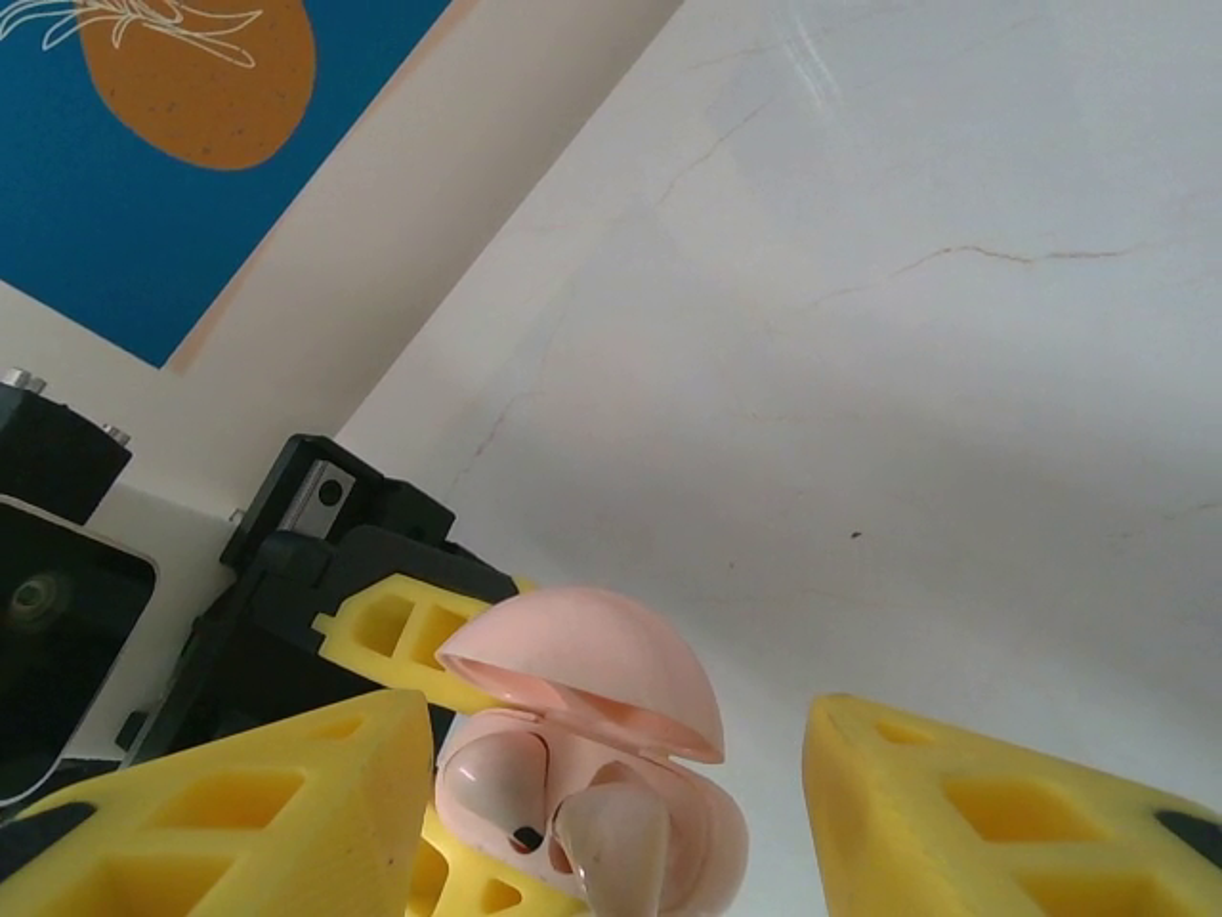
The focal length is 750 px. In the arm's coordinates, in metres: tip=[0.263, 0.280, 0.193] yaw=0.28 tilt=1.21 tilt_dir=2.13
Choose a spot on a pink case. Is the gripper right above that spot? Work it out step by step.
Pink case: pixel (600, 677)
Spot straight below the gripper: (631, 733)
Offset right in the picture ≈ -0.001 m
Offset up in the picture ≈ 0.007 m
Picture right, in the arm's axes = (cos(yaw), sin(yaw)) = (cos(0.28), sin(0.28)) = (0.961, 0.276)
Picture up, in the arm's axes = (-sin(yaw), cos(yaw)) = (-0.276, 0.961)
Move = offset right × picture right + offset up × picture up = -0.001 × (0.961, 0.276) + 0.007 × (-0.276, 0.961) = (-0.003, 0.006) m
Target = tip + move = (0.263, 0.280) + (-0.003, 0.006) = (0.260, 0.286) m
Length of the move = √((-0.003)² + 0.006²) = 0.007 m
Lined up (within 0.02 m)? 0.007 < 0.02, so yes
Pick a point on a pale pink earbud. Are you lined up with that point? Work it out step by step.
Pale pink earbud: pixel (499, 772)
Spot straight below the gripper: (631, 733)
Offset right in the picture ≈ -0.019 m
Offset up in the picture ≈ -0.003 m
Picture right, in the arm's axes = (cos(yaw), sin(yaw)) = (cos(0.28), sin(0.28)) = (0.961, 0.276)
Picture up, in the arm's axes = (-sin(yaw), cos(yaw)) = (-0.276, 0.961)
Move = offset right × picture right + offset up × picture up = -0.019 × (0.961, 0.276) + (-0.003) × (-0.276, 0.961) = (-0.017, -0.008) m
Target = tip + move = (0.263, 0.280) + (-0.017, -0.008) = (0.246, 0.272) m
Length of the move = √((-0.017)² + (-0.008)²) = 0.019 m
Lined up (within 0.02 m)? 0.019 < 0.02, so yes
